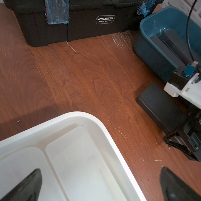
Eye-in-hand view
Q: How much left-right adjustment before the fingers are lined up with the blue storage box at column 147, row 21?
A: Right by 13.0 centimeters.
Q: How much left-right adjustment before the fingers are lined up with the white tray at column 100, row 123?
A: Left by 0.3 centimeters.
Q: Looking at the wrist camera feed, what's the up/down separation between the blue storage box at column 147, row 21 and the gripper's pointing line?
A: Up by 13.2 centimeters.
